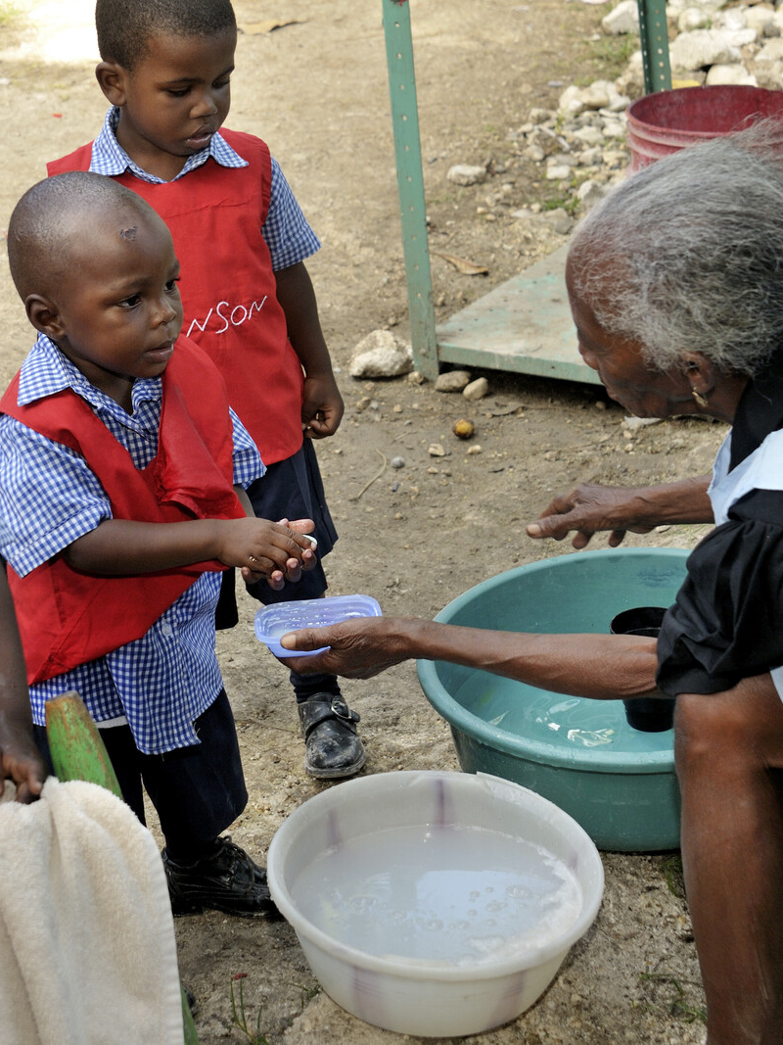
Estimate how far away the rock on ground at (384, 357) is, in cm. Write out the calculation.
Edges: (350, 360), (413, 360)
Physical size ≈ 22.1 cm
Apparent size = 413 − 350 = 63 px
Focal length ≈ 1290 px
Distance = focal length × physical size / apparent size = 1290 × 22.1 / 63 = 452.5 cm
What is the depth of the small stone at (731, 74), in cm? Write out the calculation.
Edges: (705, 81), (757, 82)
Physical size ≈ 24.0 cm
Apparent size = √((757 − 705)² + (82 − 81)²) = 52 px
Distance = focal length × physical size / apparent size = 1290 × 24.0 / 52 = 595.4 cm
